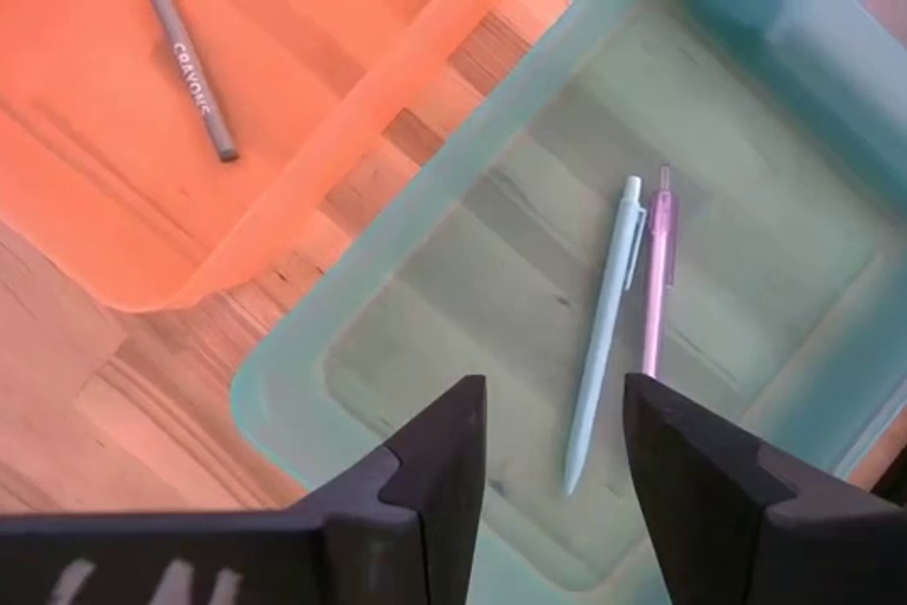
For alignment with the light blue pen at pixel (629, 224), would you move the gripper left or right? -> right
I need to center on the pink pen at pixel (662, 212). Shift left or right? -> right
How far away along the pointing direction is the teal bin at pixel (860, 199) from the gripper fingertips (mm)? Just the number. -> 170
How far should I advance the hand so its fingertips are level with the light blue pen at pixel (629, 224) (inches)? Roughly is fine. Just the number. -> 6
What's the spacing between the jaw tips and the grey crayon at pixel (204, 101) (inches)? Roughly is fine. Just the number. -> 8
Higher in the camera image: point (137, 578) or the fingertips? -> the fingertips
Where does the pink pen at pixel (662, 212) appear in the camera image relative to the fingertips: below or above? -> above
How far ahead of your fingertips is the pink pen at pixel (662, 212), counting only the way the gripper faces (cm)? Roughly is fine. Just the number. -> 15
